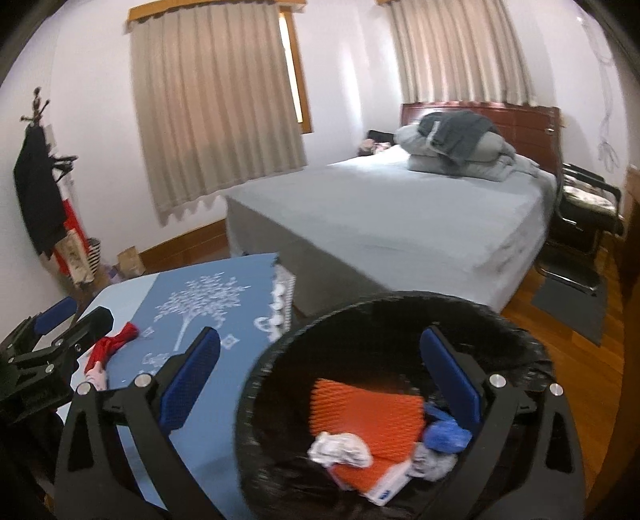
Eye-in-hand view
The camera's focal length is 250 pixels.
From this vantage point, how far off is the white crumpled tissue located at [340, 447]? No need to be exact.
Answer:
24 centimetres
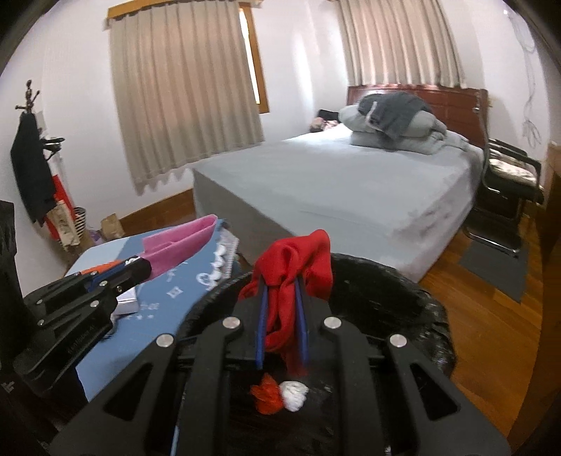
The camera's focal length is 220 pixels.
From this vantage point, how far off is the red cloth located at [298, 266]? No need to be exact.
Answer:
12 centimetres
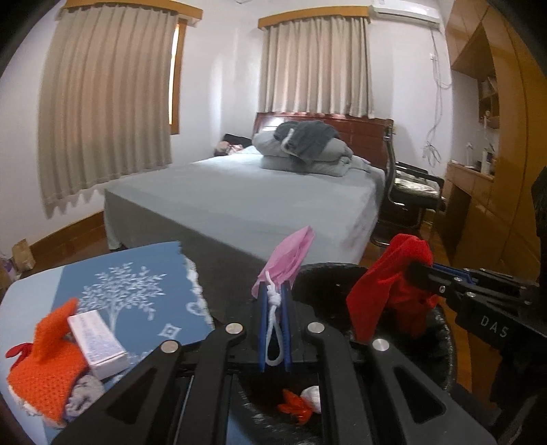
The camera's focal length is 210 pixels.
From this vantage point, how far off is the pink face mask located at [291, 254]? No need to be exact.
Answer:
14 centimetres
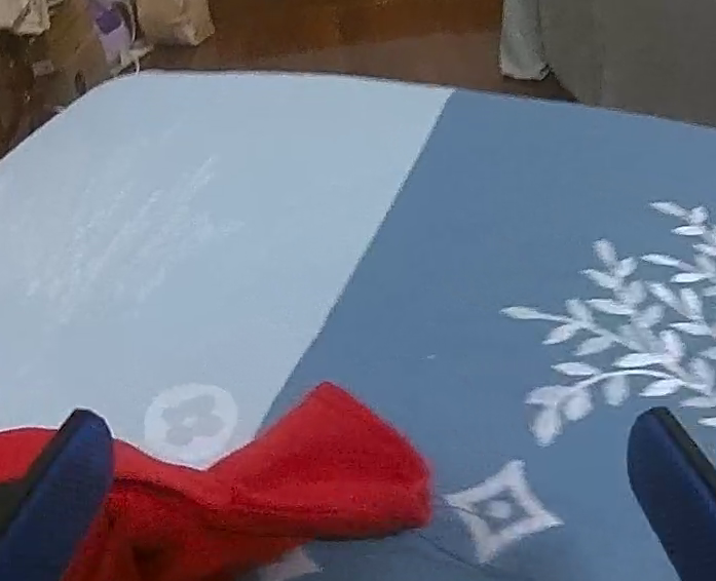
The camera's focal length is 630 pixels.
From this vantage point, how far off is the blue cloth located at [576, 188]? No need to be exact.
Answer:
27 centimetres
